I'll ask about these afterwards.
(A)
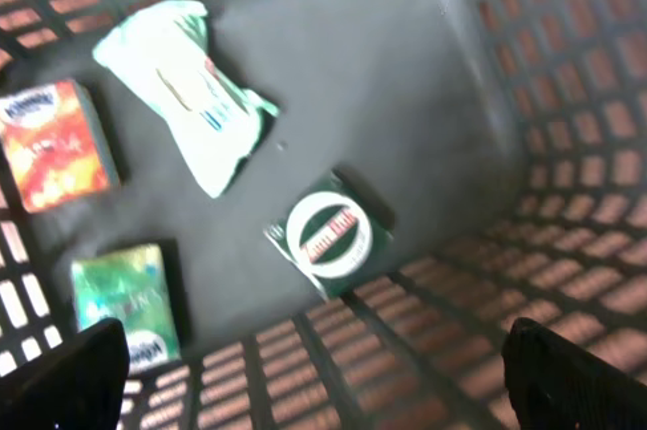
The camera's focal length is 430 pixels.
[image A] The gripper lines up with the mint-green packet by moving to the left.
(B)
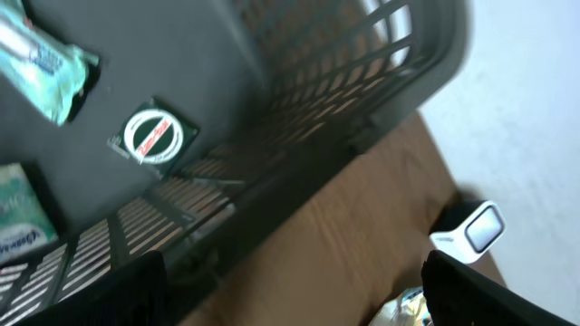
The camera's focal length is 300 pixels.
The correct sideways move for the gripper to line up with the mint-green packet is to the left.
